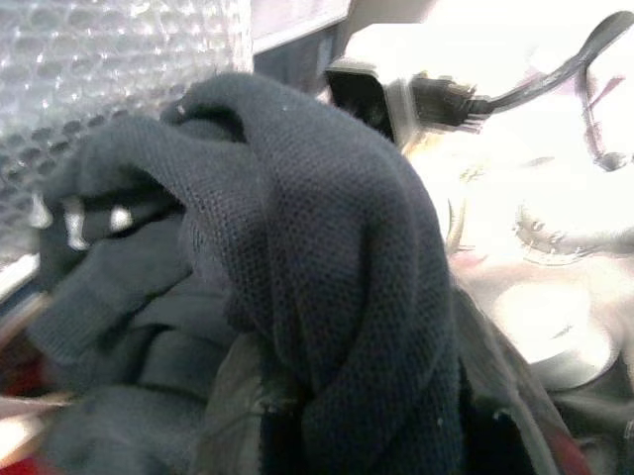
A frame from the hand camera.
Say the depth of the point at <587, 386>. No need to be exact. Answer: 30 cm
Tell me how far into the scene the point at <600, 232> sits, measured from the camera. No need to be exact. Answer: 22 cm
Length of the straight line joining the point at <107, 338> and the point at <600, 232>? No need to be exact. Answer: 24 cm
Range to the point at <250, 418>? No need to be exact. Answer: 6 cm
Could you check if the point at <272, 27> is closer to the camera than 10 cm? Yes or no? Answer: No
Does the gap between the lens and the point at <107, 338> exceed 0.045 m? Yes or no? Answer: Yes
